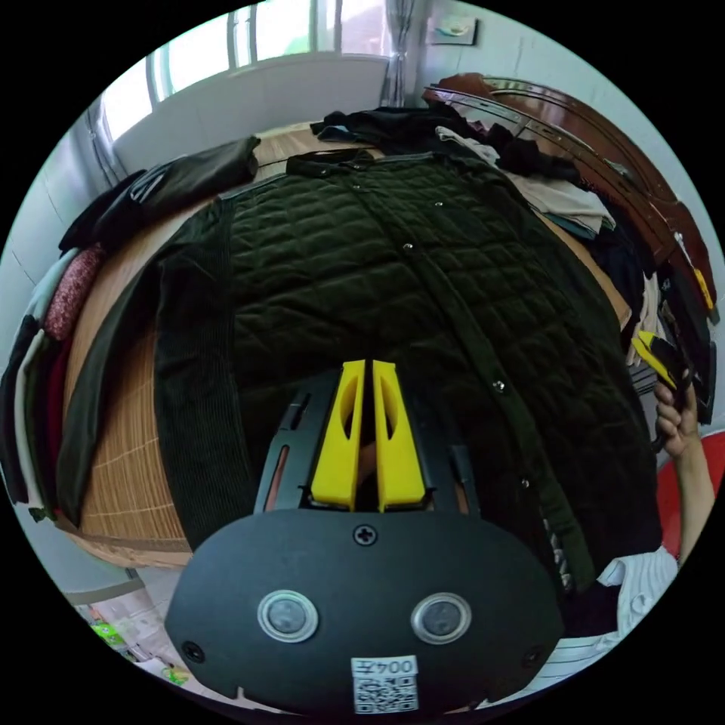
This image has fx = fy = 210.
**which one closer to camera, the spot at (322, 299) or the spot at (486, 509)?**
spot at (486, 509)

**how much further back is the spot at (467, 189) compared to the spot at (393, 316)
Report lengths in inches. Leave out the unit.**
4.3

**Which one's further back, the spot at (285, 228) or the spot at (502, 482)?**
spot at (285, 228)

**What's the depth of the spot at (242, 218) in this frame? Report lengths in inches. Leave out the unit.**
11.1

